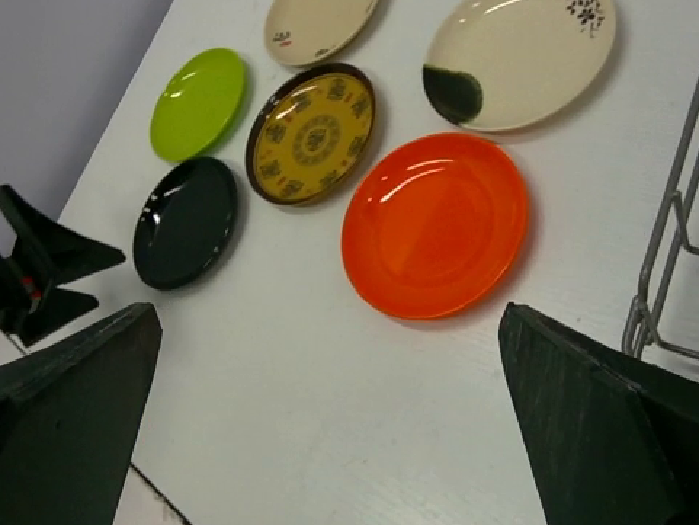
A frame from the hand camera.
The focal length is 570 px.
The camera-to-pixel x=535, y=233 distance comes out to 40.0 cm.
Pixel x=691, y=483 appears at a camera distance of 7.2 cm.
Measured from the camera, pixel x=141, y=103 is 75.0 cm away.
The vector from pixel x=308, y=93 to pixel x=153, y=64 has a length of 32.2 cm.
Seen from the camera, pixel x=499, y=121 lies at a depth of 43.9 cm.
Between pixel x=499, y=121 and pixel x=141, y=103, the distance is 51.4 cm.
